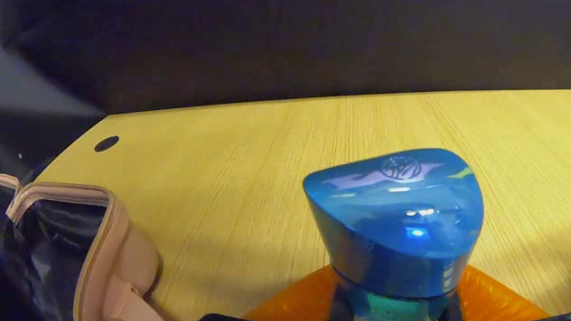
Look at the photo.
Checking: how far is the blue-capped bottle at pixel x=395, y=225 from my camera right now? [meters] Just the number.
0.067
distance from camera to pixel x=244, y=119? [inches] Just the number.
16.7
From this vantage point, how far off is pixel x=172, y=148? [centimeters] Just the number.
39.1
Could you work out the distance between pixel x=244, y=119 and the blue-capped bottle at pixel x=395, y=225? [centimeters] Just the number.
37.7
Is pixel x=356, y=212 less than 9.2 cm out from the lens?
Yes
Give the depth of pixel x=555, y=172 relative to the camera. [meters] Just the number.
0.204
